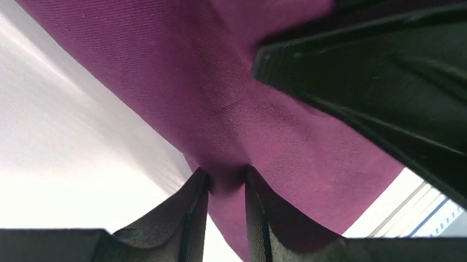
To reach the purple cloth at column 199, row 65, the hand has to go left.
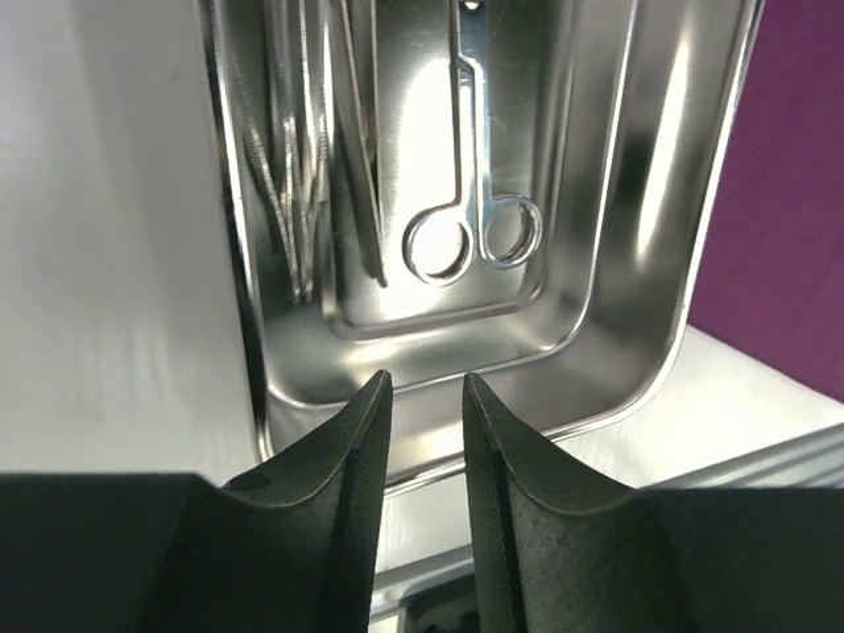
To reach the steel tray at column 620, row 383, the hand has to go right.
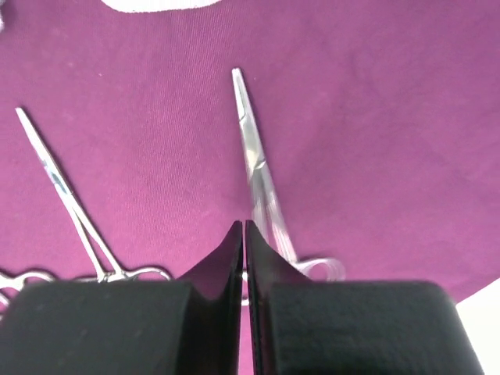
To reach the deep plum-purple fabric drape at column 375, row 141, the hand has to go right.
